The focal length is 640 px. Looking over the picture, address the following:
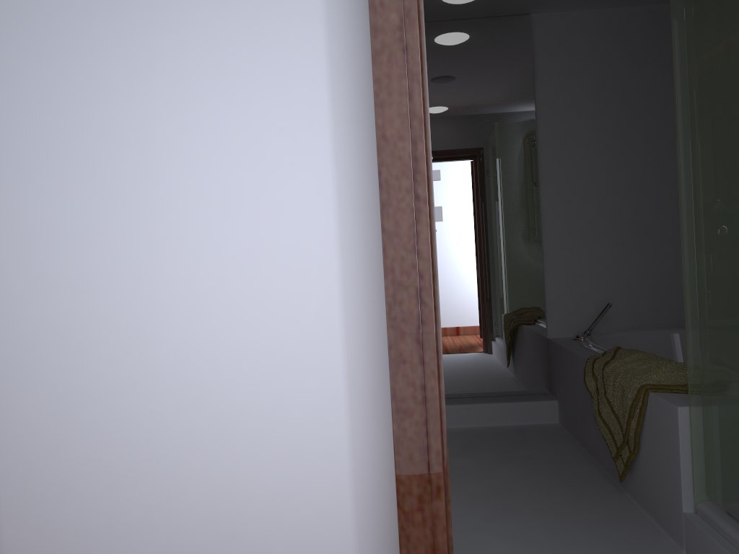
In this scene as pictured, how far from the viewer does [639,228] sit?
368 cm

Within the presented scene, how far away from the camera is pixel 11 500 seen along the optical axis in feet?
3.81

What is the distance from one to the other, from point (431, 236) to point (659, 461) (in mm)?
1503

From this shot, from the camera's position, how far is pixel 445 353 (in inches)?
147

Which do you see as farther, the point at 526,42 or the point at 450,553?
the point at 526,42

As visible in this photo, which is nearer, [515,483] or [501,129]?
[515,483]

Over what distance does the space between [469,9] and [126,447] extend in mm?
3167

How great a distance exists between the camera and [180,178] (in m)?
1.13

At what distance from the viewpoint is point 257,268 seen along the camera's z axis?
44.4 inches

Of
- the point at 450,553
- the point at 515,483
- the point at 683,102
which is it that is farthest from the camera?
the point at 515,483

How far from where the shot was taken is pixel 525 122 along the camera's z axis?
3.68 meters

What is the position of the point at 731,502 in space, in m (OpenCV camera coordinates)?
(1.01, 0.63, 1.78)

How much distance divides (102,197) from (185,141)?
0.18 meters

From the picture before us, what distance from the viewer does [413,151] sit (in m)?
1.06

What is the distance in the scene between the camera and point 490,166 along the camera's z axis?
3.70 m

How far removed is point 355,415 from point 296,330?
181 millimetres

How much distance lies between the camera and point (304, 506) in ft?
3.72

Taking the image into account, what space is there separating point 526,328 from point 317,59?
2860 mm

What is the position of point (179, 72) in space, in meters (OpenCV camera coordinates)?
(-0.33, -0.36, 1.13)

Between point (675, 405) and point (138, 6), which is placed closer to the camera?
point (138, 6)

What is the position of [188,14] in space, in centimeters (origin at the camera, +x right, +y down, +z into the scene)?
(-32, -46, 112)

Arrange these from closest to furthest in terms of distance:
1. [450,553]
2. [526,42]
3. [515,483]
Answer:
1. [450,553]
2. [515,483]
3. [526,42]

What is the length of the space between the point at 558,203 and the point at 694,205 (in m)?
1.82
